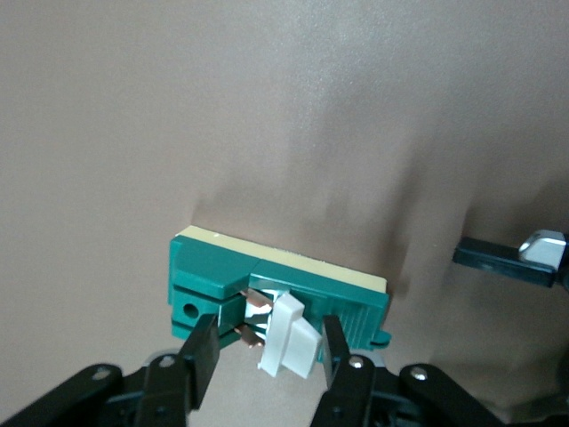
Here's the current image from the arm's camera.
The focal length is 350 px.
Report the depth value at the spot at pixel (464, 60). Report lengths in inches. 5.7
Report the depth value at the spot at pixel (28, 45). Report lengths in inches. 8.0
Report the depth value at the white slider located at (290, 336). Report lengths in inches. 6.0
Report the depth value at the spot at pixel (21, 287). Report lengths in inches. 10.6
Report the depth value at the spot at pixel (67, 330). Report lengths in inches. 10.6
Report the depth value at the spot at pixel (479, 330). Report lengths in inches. 7.0
